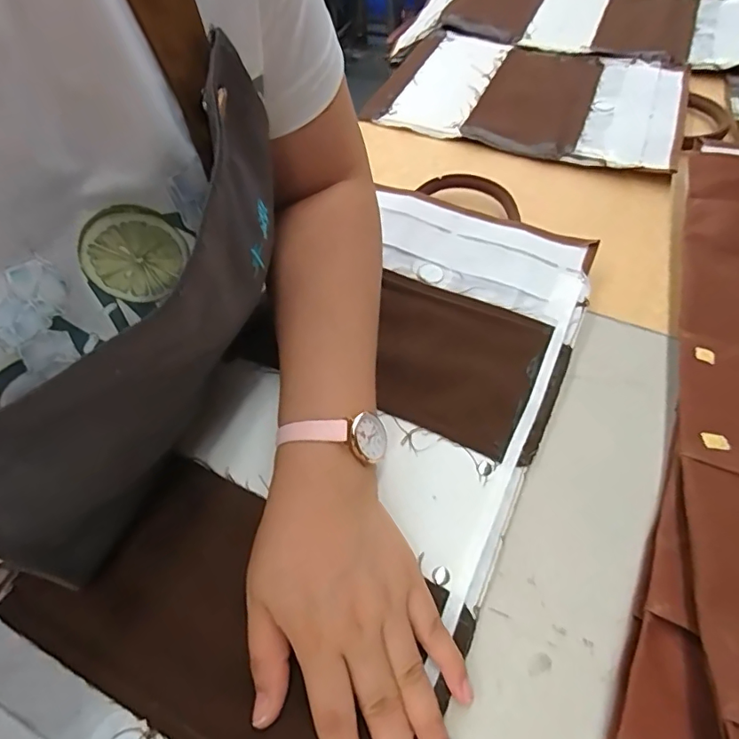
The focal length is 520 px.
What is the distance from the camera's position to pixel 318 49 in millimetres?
276

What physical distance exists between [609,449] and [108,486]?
29.8 centimetres

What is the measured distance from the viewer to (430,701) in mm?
254

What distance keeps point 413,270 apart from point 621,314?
0.559 ft

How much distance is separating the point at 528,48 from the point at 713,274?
0.462 m

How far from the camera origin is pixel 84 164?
18.8 cm

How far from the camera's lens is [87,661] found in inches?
10.39

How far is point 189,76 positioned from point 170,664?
277mm

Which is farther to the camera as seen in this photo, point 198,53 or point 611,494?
point 611,494

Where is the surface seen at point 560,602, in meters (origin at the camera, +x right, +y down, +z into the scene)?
(0.106, 0.130, 0.286)

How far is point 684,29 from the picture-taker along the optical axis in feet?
2.386

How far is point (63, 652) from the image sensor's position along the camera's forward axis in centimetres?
26.6

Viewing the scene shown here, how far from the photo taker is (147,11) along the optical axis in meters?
0.183

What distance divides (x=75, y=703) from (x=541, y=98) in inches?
26.30

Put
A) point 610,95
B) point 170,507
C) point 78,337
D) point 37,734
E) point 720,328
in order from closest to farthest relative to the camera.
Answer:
point 78,337 < point 37,734 < point 170,507 < point 720,328 < point 610,95

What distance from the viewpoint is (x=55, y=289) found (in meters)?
0.192

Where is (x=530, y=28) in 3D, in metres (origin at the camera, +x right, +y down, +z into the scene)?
(0.224, -0.474, 0.717)

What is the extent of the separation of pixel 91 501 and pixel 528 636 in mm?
235

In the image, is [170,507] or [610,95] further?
[610,95]

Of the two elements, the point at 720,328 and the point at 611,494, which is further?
the point at 720,328

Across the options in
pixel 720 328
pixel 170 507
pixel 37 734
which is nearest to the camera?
pixel 37 734

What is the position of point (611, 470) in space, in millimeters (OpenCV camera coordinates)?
(155, 65, 330)

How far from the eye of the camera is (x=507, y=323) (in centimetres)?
40.0
